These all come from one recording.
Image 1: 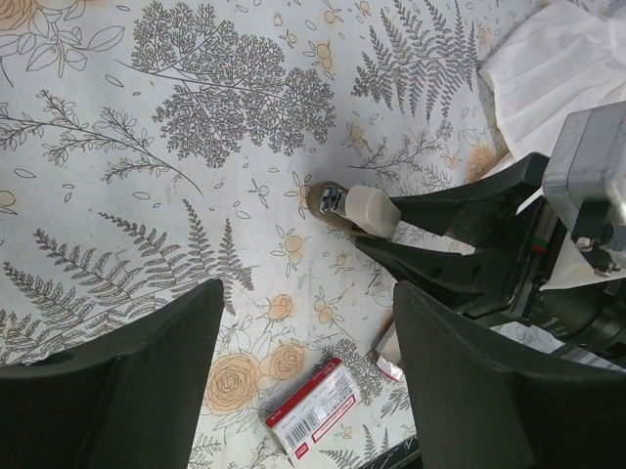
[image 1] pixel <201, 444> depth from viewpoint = 0.237 m
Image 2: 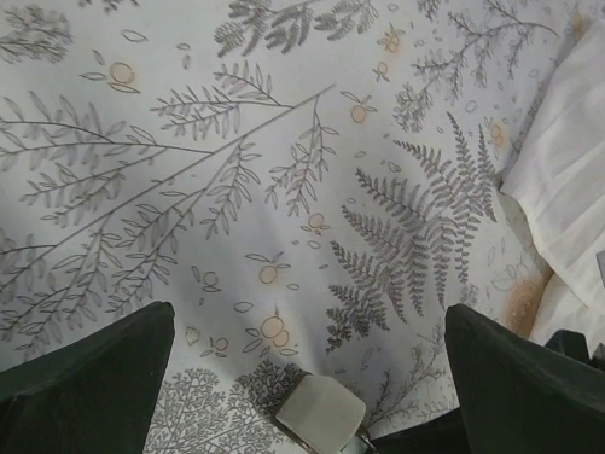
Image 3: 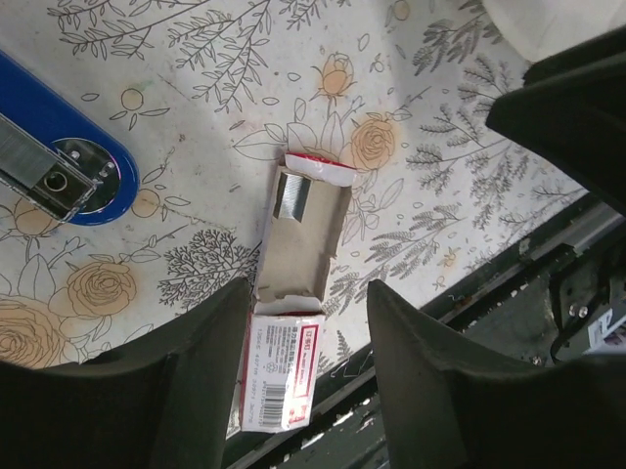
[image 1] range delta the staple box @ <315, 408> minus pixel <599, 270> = 0.111 m
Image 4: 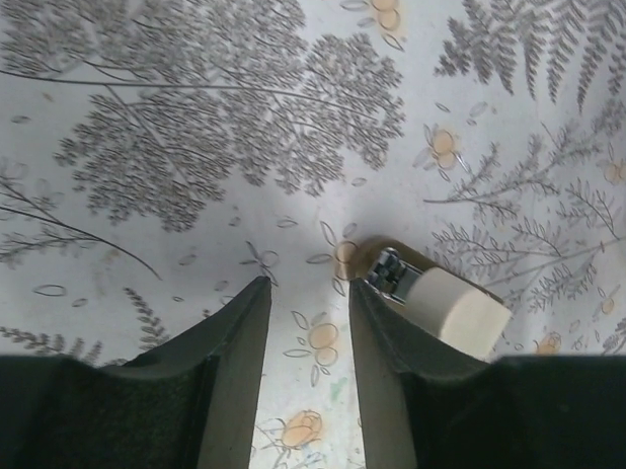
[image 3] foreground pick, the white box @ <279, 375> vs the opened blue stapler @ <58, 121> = The opened blue stapler
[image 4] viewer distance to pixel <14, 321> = 0.126 m
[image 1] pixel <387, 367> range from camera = 0.306 m
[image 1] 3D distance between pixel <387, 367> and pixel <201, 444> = 0.149 m
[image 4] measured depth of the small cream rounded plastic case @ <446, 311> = 0.116 m
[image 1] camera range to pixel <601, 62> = 0.356 m
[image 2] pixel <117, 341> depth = 0.108 m
